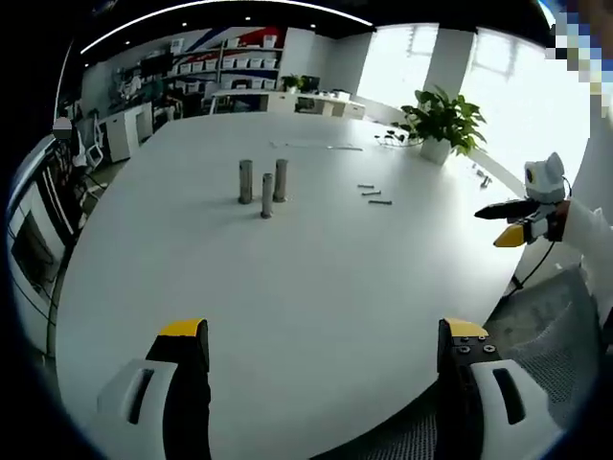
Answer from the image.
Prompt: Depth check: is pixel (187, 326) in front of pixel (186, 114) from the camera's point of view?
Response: Yes

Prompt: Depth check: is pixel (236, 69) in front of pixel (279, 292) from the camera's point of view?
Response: No

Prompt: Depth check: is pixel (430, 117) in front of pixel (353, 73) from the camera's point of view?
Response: Yes

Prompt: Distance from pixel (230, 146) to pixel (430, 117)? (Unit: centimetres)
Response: 77.6

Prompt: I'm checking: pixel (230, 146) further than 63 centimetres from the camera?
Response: No

